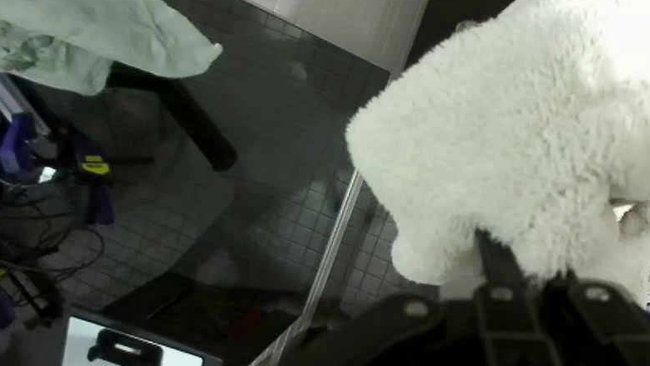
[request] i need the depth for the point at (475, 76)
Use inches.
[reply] Around 6.2 inches.
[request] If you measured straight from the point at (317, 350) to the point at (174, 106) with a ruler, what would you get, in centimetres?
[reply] Around 159.1 centimetres.
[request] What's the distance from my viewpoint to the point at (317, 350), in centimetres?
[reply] Around 10.7 centimetres.
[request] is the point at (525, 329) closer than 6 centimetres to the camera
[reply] Nope.
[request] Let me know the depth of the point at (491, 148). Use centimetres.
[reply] Around 15.1 centimetres.
